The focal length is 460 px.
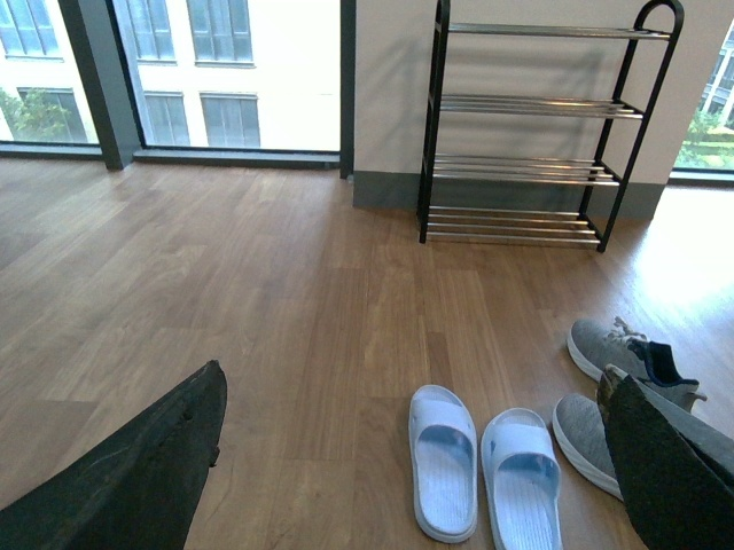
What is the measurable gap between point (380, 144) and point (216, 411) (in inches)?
51.38

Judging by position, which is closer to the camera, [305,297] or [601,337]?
[601,337]

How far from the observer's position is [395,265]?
110.8 cm

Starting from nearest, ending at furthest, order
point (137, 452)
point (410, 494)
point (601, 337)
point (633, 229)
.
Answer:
point (137, 452), point (410, 494), point (601, 337), point (633, 229)

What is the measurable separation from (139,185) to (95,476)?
1.736 m

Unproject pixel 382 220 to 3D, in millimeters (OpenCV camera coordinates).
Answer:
(46, -178, 1336)

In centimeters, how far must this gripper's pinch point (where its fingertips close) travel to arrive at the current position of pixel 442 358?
74.8

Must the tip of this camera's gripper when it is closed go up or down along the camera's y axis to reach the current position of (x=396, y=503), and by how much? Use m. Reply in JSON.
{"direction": "down", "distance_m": 0.273}

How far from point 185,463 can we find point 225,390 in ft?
0.073

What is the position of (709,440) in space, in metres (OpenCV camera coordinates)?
(0.056, 0.026, 0.074)

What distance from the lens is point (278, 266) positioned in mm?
1108

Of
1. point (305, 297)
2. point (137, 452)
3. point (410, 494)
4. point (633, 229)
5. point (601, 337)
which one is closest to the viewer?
point (137, 452)

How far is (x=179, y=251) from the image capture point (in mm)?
1176

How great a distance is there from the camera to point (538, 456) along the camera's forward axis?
61.3 cm

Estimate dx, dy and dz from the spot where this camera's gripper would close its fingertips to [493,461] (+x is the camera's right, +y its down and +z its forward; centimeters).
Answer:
(16.4, 22.4, 52.1)

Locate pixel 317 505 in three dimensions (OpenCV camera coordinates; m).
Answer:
(-0.065, 0.294, 0.598)

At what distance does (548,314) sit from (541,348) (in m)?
0.115

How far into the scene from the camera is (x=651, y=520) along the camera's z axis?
0.082 meters

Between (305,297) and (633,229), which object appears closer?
(305,297)

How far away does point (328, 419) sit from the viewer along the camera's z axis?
2.342 feet

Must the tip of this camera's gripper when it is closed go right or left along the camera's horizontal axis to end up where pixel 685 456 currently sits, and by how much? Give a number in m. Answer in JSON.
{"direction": "right", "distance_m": 0.043}

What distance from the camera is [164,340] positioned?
0.867 metres

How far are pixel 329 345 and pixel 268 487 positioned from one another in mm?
295

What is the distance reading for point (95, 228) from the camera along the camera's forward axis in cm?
129.6

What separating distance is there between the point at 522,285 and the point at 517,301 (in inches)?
2.68

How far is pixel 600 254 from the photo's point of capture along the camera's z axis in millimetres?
1157

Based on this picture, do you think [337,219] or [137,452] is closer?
[137,452]
